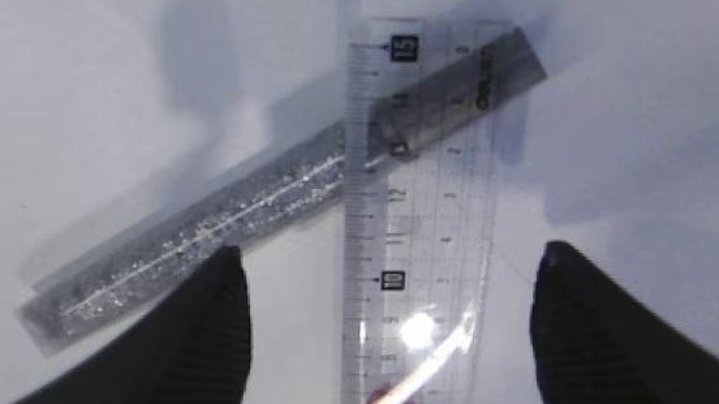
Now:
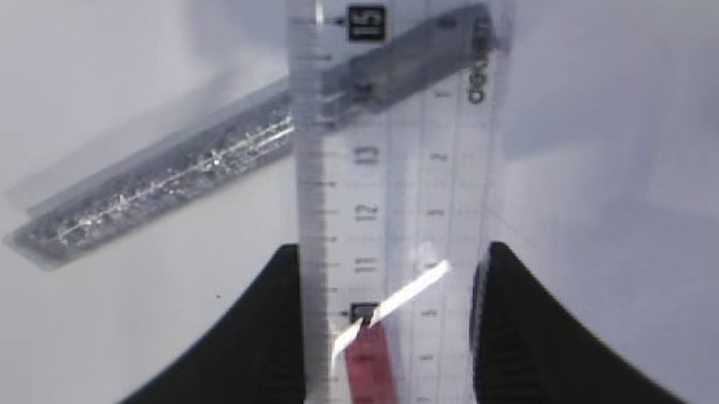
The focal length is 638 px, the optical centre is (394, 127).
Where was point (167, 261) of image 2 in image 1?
hidden
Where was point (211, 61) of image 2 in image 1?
[226, 119]
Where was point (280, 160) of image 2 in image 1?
[302, 221]
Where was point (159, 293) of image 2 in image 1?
hidden
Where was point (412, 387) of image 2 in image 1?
out of view
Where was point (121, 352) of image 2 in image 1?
out of view
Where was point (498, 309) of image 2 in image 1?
on the gripper
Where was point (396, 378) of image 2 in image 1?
out of view
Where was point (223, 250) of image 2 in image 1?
hidden
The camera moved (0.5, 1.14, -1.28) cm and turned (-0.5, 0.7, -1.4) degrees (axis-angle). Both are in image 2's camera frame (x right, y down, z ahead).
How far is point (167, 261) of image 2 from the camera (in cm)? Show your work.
Same point in image 1: hidden, so can't triangulate
Estimated depth: about 17.1 cm
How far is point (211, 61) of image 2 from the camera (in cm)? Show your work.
Same point in image 1: (226, 119)
Lens distortion: small
With the camera's turn undone = (226, 119) rotated by (0.5, -0.7, 1.4) degrees = (218, 109)
Disparity in y = 109 - 61 = 48 px
Pixels from centre = 109 - 127 = -18 px
Depth = (focal length * move down - pixels from centre * move ahead) / disparity = (638 * 1.14 - (-18) * (-1.28)) / 48 = (727.32 - 23.04) / 48 = 704.28 / 48 = 14.7 cm
